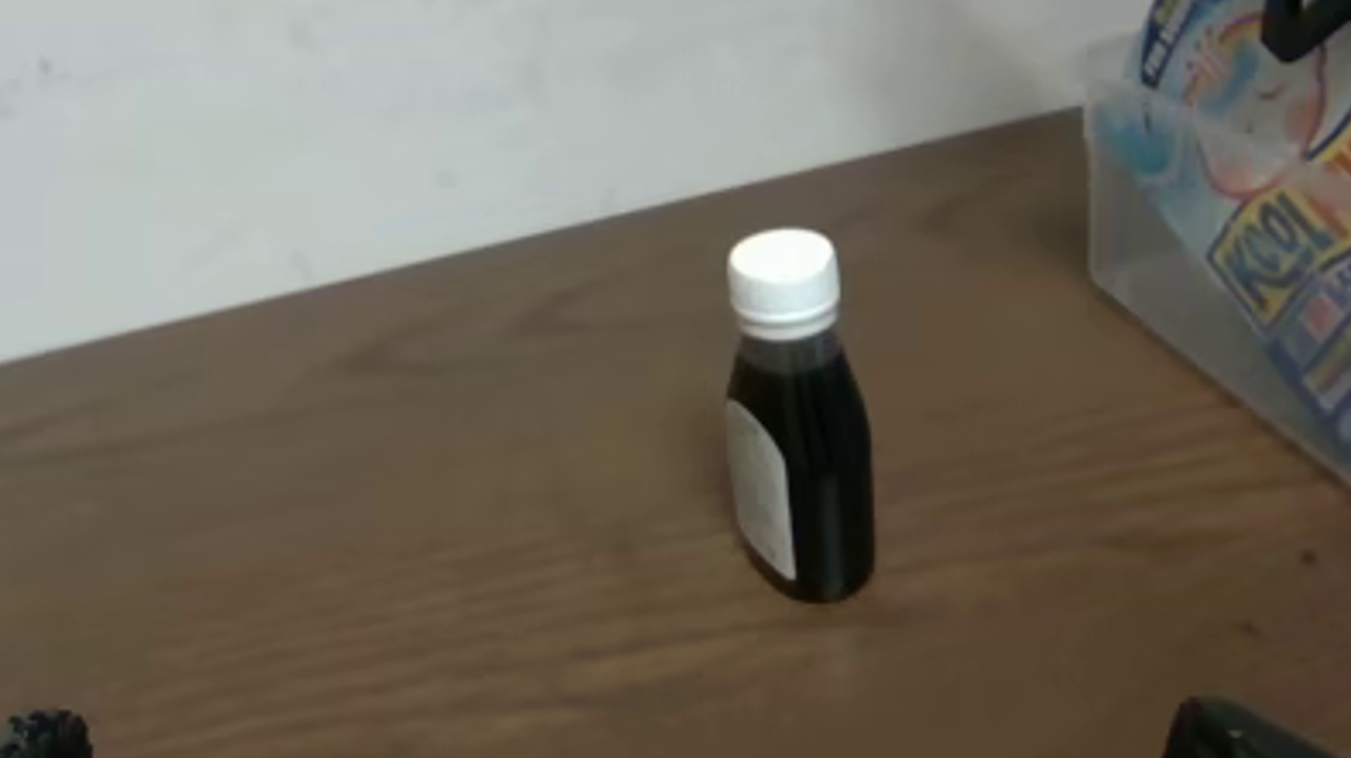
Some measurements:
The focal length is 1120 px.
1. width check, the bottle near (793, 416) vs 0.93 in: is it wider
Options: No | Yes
Yes
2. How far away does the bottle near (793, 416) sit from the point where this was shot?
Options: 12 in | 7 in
12 in
